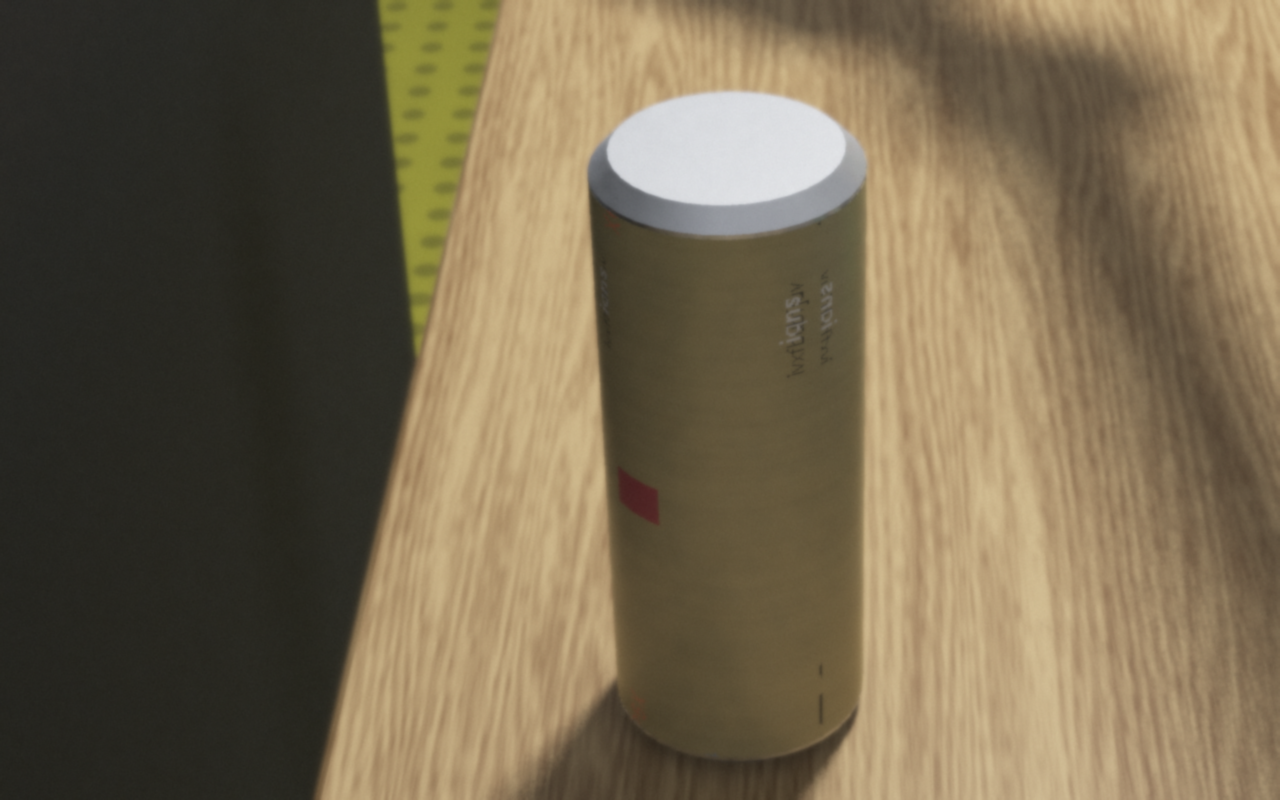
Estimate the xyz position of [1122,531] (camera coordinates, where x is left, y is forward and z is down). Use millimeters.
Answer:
(-113, 607, 31)

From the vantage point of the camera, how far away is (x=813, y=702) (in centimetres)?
53.7

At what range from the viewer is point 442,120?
87.58 inches

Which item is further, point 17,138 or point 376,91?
point 376,91

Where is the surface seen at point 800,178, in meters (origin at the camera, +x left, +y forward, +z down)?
(-0.030, 0.478, -0.041)

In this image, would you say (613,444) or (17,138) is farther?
(17,138)

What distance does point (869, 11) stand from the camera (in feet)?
2.777

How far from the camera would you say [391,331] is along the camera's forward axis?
1386 mm

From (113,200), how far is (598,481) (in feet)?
0.904

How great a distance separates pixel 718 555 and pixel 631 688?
5.0 centimetres

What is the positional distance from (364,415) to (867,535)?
71.9 cm

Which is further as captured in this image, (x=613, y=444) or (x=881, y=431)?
(x=881, y=431)

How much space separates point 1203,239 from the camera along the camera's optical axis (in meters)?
0.717

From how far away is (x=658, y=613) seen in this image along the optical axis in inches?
20.69

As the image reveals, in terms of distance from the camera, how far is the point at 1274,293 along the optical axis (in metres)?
0.692

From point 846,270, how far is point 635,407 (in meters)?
0.049

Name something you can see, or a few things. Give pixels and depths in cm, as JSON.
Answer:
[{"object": "can", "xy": [733, 418], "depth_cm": 49.2}]

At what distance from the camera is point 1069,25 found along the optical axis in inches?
32.74
